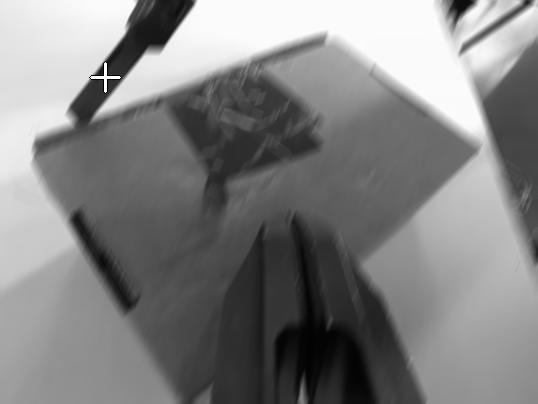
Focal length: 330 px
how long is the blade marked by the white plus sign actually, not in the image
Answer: 3.8 cm
